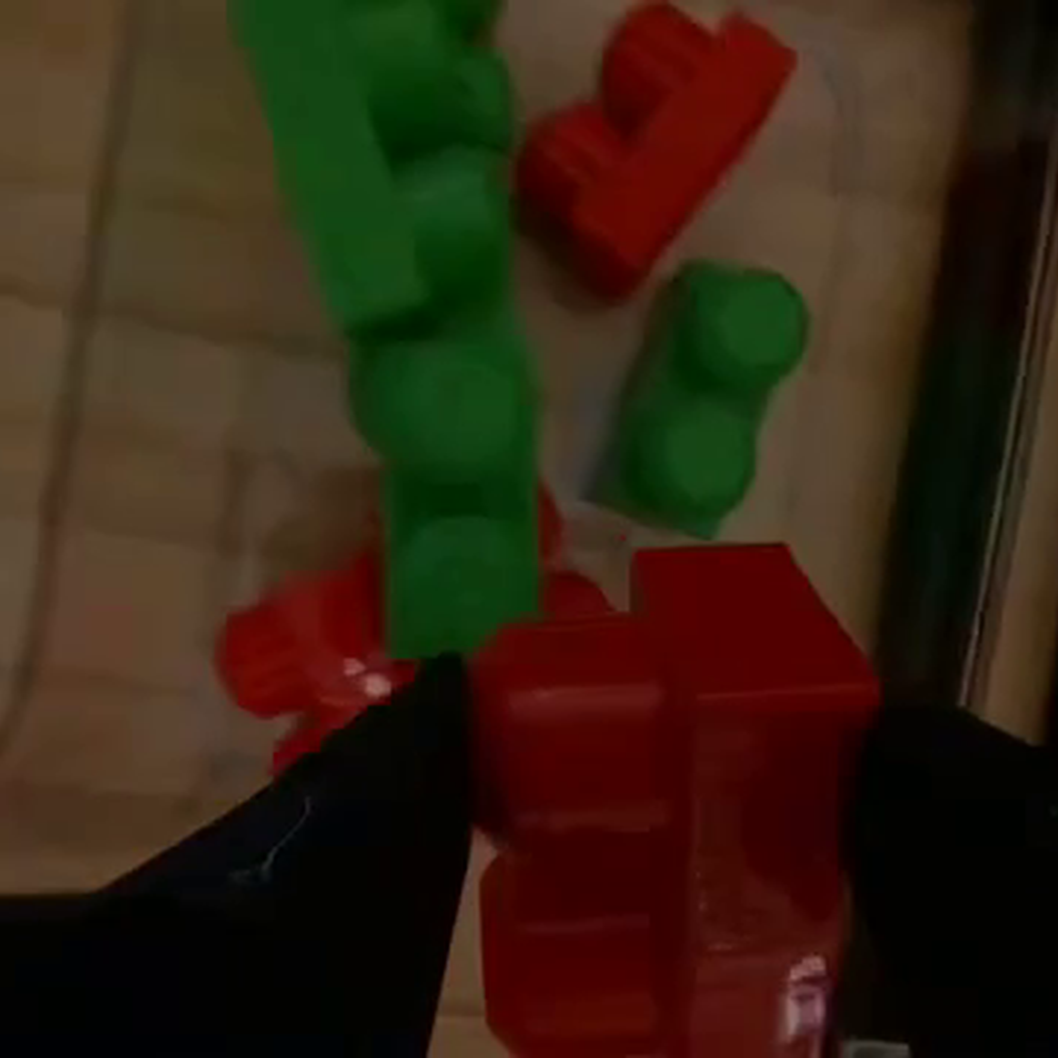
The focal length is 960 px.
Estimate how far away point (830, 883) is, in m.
0.09
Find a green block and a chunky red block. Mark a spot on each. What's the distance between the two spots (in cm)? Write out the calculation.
Green block: at (727, 333), depth ~ 21.1 cm
Chunky red block: at (624, 163), depth ~ 21.3 cm
Gap across the image ~ 4.5 cm
Depth gap = 21.3 - 21.1 = 0.2 cm
Total distance = sqrt(gap across the image**2 + depth gap**2) = sqrt(4.5**2 + 0.2**2) = 4.5 cm
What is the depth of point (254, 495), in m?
0.24
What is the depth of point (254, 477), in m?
0.24
